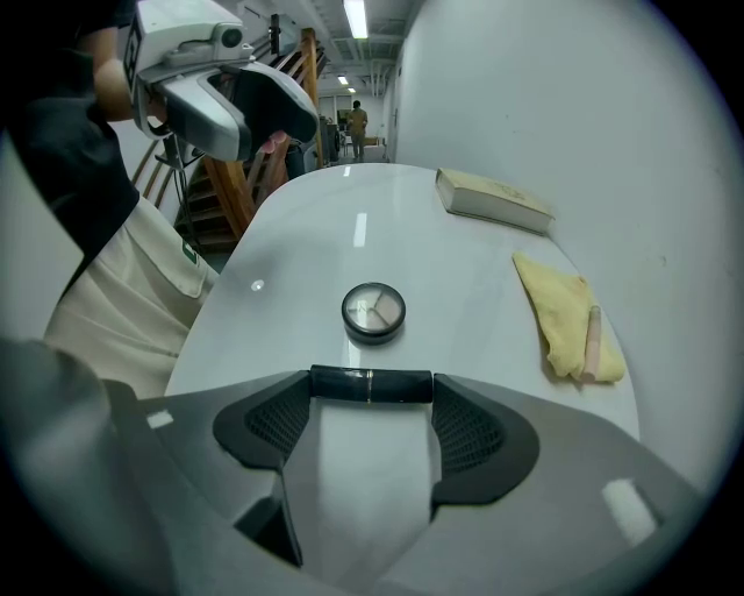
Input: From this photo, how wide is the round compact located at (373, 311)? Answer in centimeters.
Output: 4.7 cm.
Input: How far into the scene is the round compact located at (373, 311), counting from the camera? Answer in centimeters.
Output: 13.2 cm.
